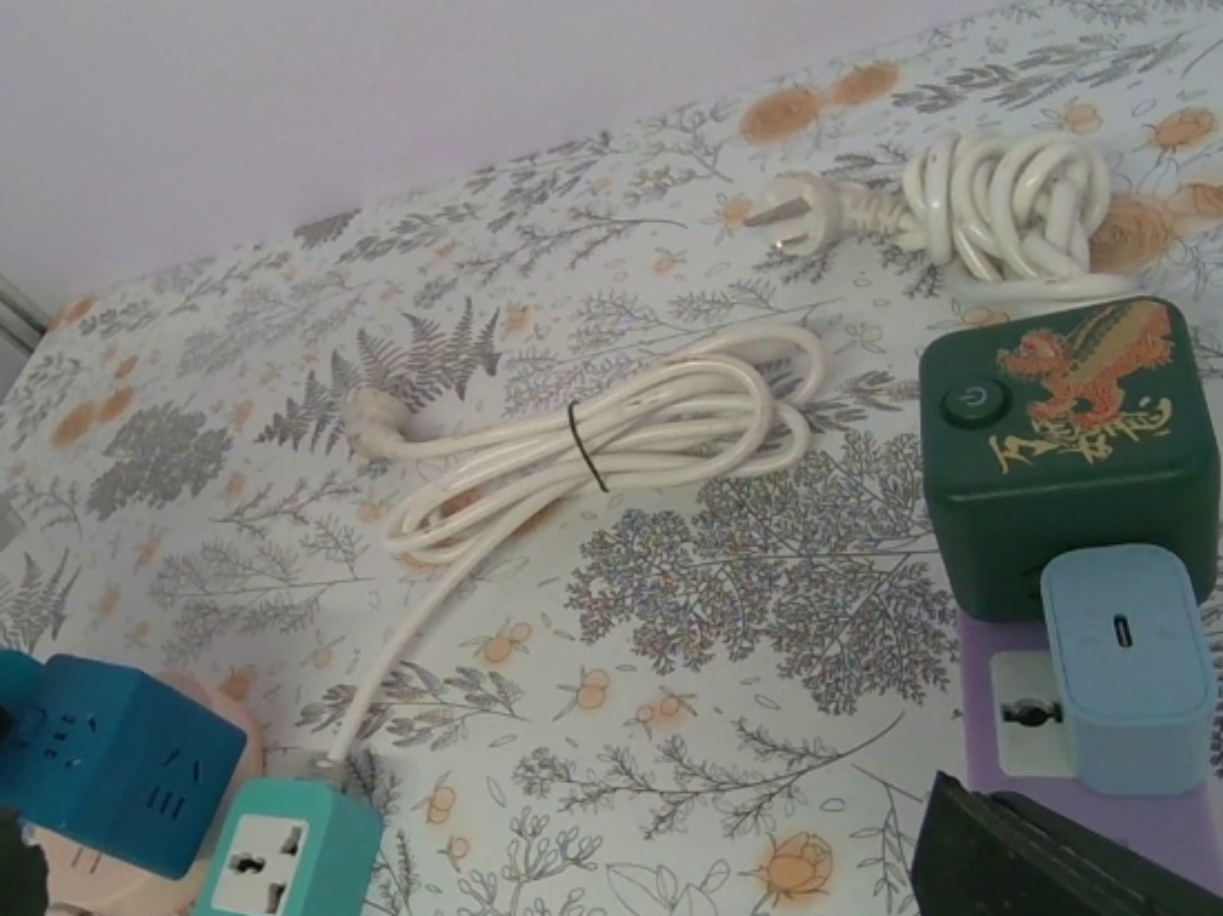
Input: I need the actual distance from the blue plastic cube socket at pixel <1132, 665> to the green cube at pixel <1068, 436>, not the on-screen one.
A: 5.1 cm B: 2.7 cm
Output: A
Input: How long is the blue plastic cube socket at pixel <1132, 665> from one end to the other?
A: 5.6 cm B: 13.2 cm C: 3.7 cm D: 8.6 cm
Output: A
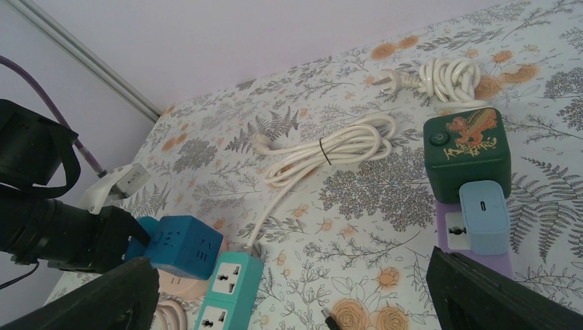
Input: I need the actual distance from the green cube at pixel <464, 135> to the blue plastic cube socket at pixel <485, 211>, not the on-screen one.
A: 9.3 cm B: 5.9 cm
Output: B
